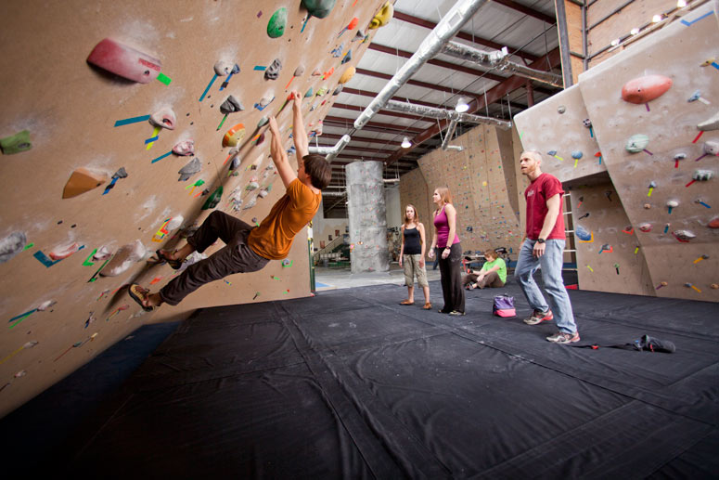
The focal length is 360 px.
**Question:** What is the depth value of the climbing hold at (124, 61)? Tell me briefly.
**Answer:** Close to 2.03m.

